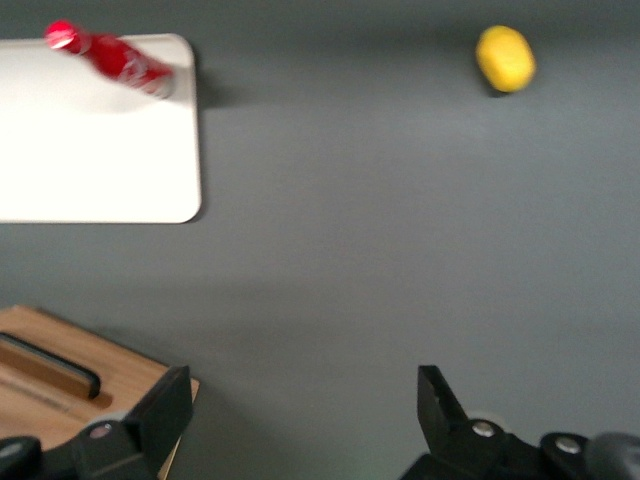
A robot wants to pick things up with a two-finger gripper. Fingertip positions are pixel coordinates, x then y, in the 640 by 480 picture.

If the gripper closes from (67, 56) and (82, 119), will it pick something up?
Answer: No

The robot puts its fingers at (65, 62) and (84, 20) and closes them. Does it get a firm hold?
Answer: Yes

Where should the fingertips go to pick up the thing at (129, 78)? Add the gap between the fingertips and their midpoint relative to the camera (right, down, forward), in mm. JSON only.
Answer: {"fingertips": [[73, 11], [90, 76]], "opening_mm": 65, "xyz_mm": [-258, -209, 406]}

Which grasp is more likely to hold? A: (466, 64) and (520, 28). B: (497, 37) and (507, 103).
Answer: A

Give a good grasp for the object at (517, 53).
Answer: [[471, 75], [531, 50]]

